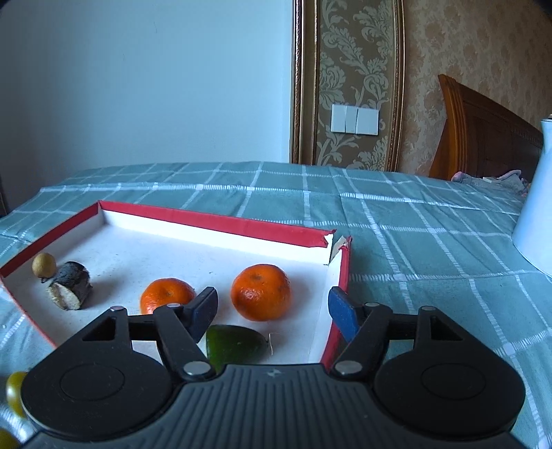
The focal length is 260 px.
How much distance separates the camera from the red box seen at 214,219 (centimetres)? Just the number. 26.4
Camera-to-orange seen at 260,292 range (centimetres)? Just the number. 17.4
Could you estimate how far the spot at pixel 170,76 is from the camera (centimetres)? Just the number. 66.0
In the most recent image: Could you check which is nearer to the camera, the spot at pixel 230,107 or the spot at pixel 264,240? spot at pixel 264,240
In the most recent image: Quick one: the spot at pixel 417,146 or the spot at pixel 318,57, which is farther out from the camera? spot at pixel 417,146
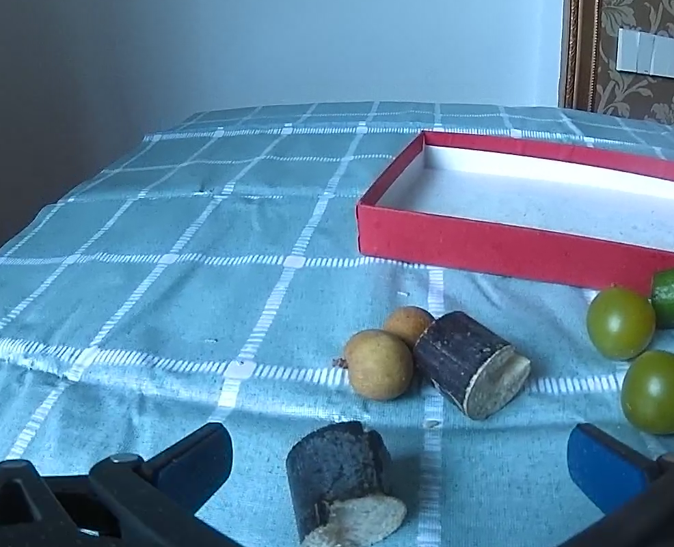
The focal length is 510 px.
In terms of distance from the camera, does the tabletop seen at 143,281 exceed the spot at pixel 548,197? no
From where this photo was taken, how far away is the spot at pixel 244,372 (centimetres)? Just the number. 23.2
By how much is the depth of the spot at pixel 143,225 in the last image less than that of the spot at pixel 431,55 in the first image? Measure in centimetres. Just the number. 33.2
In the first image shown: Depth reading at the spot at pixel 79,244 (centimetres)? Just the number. 26.5
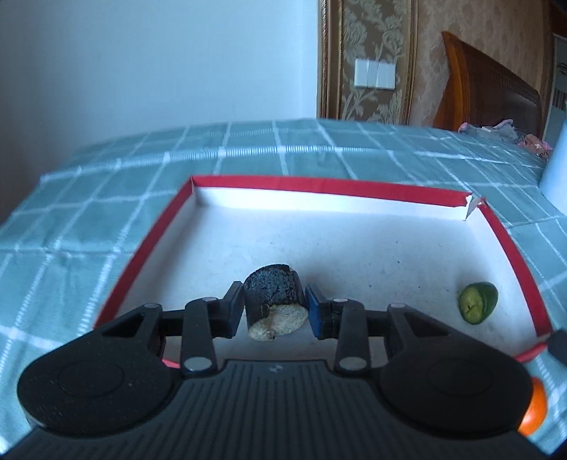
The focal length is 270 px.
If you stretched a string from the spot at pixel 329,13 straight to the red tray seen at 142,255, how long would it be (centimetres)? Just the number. 75.6
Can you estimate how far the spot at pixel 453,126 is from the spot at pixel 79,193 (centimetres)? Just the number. 125.1
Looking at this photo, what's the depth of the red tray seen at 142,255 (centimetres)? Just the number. 17.9
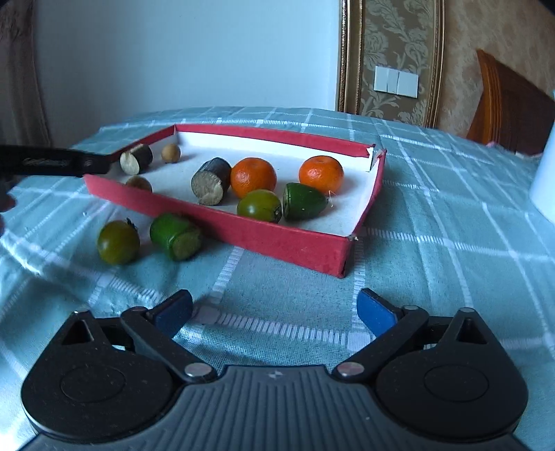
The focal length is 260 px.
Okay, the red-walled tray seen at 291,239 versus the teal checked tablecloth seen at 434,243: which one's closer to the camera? red-walled tray
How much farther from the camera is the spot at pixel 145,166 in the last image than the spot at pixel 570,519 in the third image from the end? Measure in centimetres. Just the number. 15.2
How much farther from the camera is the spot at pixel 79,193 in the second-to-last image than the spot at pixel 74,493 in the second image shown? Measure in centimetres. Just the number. 23.2
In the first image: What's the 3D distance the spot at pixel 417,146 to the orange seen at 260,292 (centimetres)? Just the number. 101.9
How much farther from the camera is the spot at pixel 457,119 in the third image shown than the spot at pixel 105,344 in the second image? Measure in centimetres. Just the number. 59.7
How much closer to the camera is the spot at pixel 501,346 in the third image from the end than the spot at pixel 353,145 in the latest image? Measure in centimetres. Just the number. 11.3
